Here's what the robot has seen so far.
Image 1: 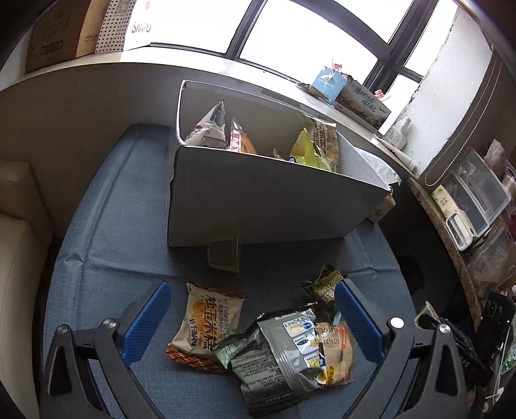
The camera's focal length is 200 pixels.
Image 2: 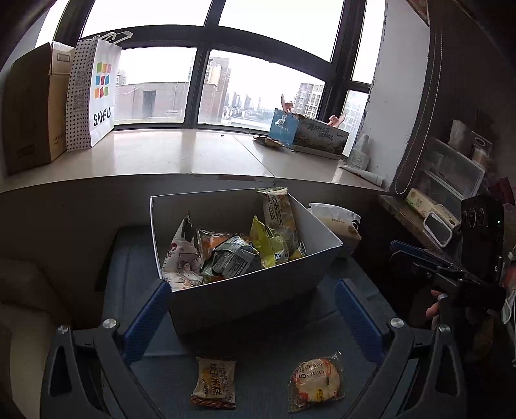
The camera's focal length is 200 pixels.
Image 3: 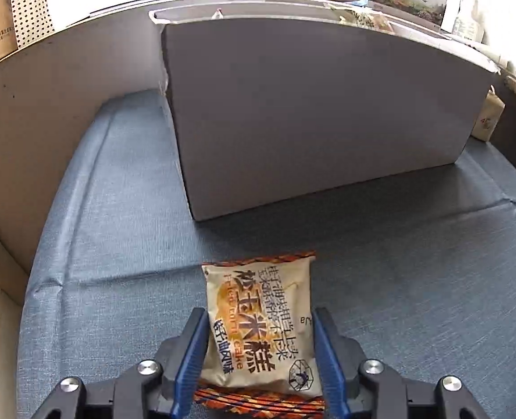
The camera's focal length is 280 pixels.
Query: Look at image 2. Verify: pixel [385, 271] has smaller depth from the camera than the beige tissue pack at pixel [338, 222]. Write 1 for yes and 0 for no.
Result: 0
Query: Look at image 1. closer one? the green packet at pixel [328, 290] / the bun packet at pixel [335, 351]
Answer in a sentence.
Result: From the camera's viewpoint, the closer of the green packet at pixel [328, 290] and the bun packet at pixel [335, 351] is the bun packet.
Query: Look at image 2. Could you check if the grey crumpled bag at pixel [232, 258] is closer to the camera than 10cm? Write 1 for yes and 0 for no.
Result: 0
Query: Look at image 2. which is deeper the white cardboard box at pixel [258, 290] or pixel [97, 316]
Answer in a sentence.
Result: Of the white cardboard box at pixel [258, 290] and pixel [97, 316], the more remote from the camera is pixel [97, 316].
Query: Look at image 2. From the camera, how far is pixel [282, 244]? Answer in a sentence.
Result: Pixel [282, 244] has a depth from the camera of 33.8cm.
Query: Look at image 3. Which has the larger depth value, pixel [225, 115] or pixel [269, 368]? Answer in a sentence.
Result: Measured from the camera, the farther of pixel [225, 115] and pixel [269, 368] is pixel [225, 115].
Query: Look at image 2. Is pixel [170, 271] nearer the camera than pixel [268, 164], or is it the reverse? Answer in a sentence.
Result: Of pixel [170, 271] and pixel [268, 164], the shallower in depth is pixel [170, 271].
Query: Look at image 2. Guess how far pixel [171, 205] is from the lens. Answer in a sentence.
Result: Pixel [171, 205] lies at roughly 34.5cm from the camera.
